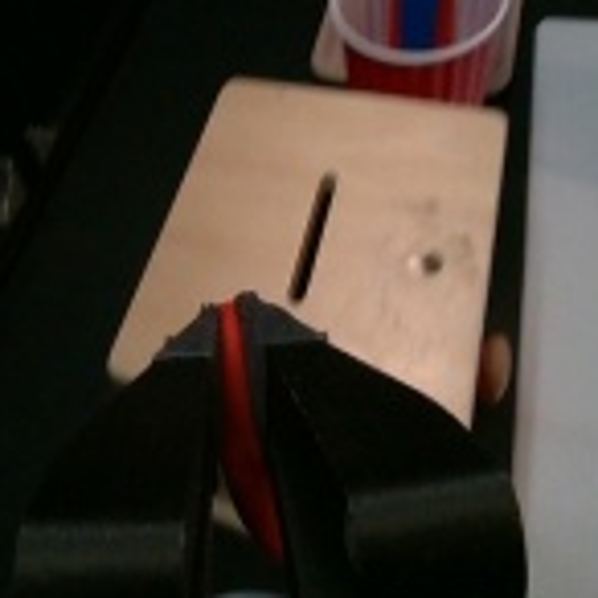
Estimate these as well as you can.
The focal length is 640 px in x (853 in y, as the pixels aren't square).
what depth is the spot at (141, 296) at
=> About 312 millimeters.
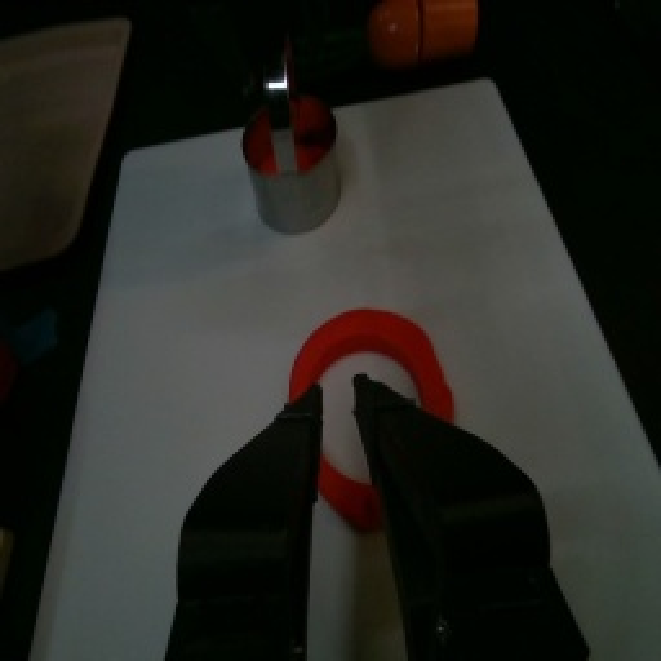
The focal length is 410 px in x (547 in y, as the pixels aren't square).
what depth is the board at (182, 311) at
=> About 223 millimeters.
